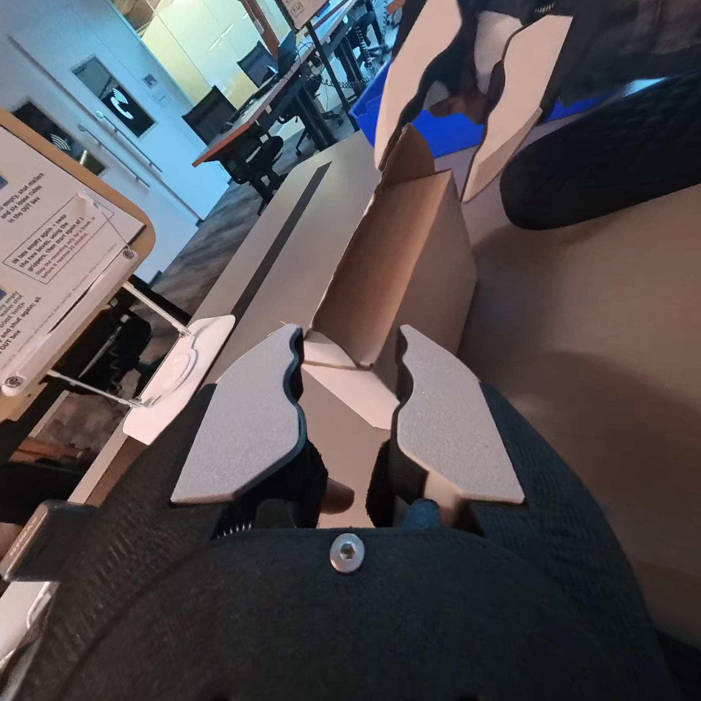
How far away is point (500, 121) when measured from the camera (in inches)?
6.48

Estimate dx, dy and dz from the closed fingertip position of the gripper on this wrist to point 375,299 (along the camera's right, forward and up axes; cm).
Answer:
(1.4, 1.4, 1.7)

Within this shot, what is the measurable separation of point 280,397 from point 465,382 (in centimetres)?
5.7

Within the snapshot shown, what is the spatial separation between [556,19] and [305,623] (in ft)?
0.858

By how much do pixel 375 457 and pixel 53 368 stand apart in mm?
1735

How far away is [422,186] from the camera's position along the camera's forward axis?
0.192 metres

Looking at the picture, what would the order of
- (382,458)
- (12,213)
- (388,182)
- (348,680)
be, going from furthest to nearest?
1. (12,213)
2. (382,458)
3. (388,182)
4. (348,680)

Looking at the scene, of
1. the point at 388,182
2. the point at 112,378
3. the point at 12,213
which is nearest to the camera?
the point at 388,182

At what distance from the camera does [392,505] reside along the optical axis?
200 mm

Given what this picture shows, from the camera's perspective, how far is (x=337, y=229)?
1.549 feet

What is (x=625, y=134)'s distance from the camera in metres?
0.241

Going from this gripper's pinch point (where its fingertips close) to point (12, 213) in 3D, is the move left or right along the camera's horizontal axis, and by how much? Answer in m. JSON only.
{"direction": "left", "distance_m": 0.388}

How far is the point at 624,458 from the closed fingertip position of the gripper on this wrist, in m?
0.158

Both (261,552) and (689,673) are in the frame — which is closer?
(261,552)

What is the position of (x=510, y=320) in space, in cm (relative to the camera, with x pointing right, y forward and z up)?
(12.5, 22.9, 2.3)

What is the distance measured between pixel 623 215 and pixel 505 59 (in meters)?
0.152

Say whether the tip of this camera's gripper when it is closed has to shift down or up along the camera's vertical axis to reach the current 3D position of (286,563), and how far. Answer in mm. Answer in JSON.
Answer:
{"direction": "down", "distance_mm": 45}

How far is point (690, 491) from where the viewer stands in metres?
0.135

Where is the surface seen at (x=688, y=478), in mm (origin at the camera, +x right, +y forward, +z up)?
(158, 138, -60)

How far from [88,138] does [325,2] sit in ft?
13.268

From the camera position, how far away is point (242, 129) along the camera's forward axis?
200.2cm

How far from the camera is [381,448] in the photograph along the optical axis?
226mm

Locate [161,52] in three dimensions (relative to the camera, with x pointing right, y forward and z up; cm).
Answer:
(-261.7, 408.1, 413.7)

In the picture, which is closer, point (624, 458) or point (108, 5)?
point (624, 458)

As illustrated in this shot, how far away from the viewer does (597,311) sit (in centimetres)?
19.9

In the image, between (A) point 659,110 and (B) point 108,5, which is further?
(B) point 108,5

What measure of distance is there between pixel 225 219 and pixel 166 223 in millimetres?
1017
